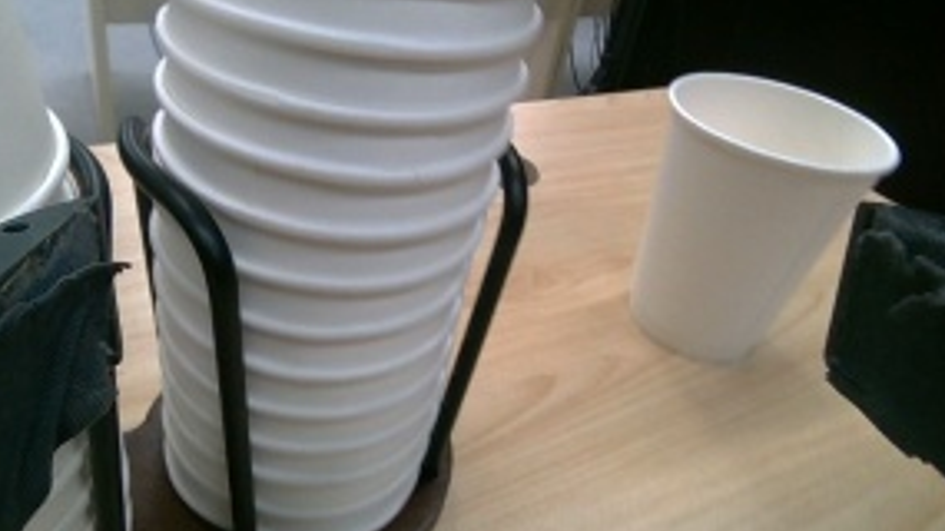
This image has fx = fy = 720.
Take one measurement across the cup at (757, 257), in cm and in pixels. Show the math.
Physical span ~ 12.6 cm
Edges: (736, 360), (792, 87)
Span in pixels = sqrt((792 - 736)**2 + (360 - 87)**2) = 279 px
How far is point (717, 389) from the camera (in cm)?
31.2
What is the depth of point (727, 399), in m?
0.31
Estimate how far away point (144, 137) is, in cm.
17.5
